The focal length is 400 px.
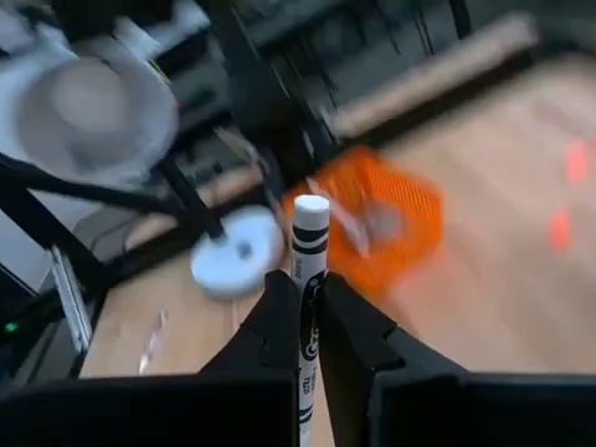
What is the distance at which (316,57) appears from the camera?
11.379 ft

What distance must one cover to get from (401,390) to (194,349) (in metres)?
0.423

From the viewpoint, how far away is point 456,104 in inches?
21.79

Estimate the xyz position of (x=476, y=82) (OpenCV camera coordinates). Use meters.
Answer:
(0.248, -0.197, 0.573)

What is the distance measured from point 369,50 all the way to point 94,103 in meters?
3.479

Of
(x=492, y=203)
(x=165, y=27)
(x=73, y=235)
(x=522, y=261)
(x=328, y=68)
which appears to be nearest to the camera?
(x=165, y=27)

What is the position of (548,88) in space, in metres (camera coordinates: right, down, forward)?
(0.305, -0.165, 0.504)

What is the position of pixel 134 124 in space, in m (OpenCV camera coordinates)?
(-0.155, -0.094, 0.372)

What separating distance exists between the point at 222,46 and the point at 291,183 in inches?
7.66

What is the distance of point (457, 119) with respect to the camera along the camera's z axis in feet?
1.785

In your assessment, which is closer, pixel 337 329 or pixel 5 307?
pixel 337 329

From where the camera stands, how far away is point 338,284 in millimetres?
97

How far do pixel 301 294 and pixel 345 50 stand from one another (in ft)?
12.182

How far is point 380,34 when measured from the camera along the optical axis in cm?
341.5

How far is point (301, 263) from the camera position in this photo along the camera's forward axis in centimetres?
9.8

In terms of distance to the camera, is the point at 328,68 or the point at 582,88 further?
the point at 328,68

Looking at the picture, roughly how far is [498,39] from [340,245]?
1.502 ft

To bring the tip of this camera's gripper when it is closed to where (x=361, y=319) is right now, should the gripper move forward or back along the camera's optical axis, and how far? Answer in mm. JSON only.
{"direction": "back", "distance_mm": 32}

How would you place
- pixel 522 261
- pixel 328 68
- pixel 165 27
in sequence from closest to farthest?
pixel 165 27
pixel 522 261
pixel 328 68

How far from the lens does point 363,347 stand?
0.221 ft

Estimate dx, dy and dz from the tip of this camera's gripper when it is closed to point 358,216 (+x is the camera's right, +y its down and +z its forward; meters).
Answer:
(0.064, -0.026, 0.362)

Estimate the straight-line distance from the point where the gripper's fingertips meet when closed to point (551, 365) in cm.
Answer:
24.4

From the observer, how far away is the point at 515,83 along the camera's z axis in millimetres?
542

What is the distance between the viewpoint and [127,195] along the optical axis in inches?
21.22

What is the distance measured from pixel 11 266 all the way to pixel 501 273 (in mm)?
2844

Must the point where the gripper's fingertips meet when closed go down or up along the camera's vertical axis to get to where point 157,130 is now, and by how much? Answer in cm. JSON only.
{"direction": "up", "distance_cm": 10.7}

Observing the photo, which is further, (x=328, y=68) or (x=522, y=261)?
(x=328, y=68)
